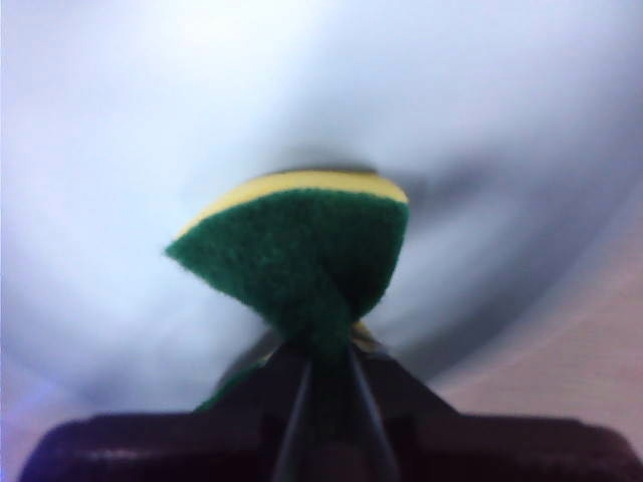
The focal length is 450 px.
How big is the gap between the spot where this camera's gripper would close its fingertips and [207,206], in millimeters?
55

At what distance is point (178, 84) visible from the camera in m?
0.12

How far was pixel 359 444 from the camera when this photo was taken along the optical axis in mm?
95

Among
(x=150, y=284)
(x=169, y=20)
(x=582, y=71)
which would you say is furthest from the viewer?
(x=150, y=284)

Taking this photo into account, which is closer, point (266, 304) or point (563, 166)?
point (266, 304)

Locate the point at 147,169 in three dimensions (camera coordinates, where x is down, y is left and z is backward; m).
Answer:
(-0.021, 0.055, -0.137)

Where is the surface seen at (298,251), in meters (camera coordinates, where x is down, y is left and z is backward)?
(0.003, 0.008, -0.122)

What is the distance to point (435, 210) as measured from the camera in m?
0.16

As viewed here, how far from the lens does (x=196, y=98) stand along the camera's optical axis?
12.6cm

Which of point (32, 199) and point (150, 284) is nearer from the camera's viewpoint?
point (32, 199)

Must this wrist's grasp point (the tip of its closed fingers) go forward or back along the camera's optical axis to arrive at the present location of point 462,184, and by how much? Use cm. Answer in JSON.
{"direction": "forward", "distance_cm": 1.9}

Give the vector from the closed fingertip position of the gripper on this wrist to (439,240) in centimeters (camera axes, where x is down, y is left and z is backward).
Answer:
(-2.6, -4.0, -2.9)

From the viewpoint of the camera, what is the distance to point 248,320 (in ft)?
0.57

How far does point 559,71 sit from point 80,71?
0.13m

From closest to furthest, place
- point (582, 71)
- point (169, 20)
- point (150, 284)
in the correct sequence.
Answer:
point (169, 20)
point (582, 71)
point (150, 284)

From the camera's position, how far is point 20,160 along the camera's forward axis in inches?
5.11

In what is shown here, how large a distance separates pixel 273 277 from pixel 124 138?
60 millimetres

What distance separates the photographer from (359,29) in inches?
4.75

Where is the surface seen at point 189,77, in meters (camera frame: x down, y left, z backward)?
(-0.044, 0.038, -0.123)

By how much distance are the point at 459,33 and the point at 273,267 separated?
8.1 centimetres

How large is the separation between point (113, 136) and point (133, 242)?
3.7cm

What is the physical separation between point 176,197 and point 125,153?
0.76 inches

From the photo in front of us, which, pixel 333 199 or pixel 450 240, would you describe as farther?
pixel 450 240

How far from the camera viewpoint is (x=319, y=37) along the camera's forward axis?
12.1 cm

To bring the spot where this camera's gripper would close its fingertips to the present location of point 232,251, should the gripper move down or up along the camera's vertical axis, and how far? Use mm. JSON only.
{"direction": "up", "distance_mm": 23}

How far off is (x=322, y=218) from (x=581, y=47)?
8.9cm

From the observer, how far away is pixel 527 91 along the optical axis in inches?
5.38
